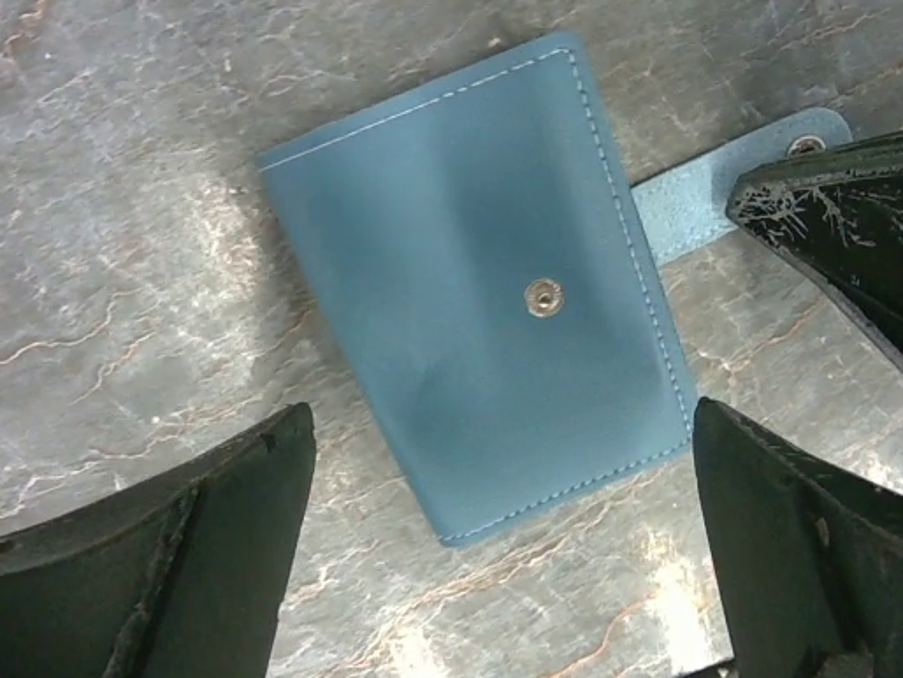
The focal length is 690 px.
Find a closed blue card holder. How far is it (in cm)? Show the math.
Location: (475, 290)
Opposite edges: (510, 50), (681, 454)
Apparent span = √((681 - 510)² + (454 - 50)²) = 439 px
Physical span ≈ 10.7 cm
Distance from the camera = focal length · physical span / apparent span = 690 · 10.7 / 439 = 16.8 cm
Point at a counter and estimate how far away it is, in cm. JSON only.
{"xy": [115, 176], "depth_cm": 15.4}
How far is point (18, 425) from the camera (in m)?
0.17
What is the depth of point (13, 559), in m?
0.07
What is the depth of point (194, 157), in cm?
15.6
